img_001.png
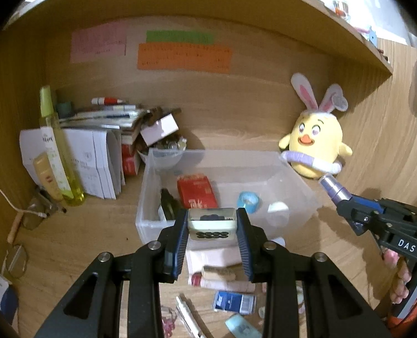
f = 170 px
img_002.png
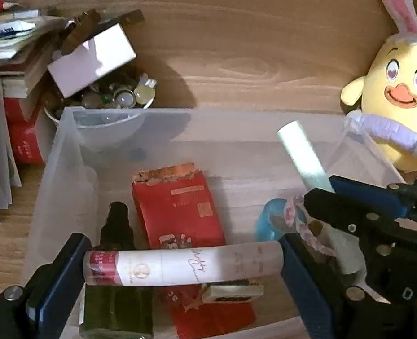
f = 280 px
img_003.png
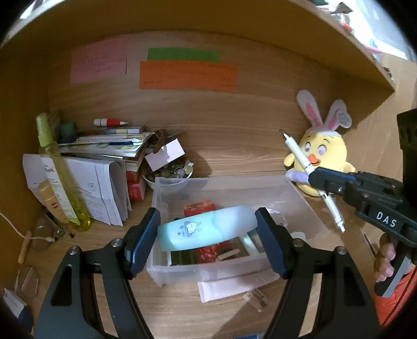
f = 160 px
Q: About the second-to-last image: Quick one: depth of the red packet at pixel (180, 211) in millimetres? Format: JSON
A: {"result_mm": 195}
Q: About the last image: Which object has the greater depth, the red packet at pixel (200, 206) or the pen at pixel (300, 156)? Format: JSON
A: {"result": "red packet"}
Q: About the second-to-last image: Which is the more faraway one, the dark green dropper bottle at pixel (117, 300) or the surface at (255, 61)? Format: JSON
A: {"result": "surface at (255, 61)"}
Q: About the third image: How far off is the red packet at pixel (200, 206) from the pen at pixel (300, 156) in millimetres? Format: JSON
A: {"result_mm": 189}
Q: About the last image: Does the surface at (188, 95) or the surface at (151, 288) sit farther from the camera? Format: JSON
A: {"result": "surface at (188, 95)"}
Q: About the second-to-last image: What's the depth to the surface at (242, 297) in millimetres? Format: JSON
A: {"result_mm": 157}
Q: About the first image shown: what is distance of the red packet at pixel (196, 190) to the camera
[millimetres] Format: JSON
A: {"result_mm": 290}
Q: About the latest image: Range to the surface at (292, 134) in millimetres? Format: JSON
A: {"result_mm": 413}
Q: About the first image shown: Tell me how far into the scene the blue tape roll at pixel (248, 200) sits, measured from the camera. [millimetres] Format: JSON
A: {"result_mm": 292}
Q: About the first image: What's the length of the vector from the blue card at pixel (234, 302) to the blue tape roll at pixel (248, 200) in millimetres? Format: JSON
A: {"result_mm": 175}
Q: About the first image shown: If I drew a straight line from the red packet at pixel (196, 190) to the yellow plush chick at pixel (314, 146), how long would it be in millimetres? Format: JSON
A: {"result_mm": 288}
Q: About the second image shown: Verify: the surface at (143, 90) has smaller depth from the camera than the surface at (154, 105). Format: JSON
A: {"result": true}
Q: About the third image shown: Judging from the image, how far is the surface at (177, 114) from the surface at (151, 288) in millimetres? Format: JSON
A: {"result_mm": 329}
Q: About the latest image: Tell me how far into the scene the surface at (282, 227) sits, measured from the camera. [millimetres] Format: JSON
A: {"result_mm": 88}
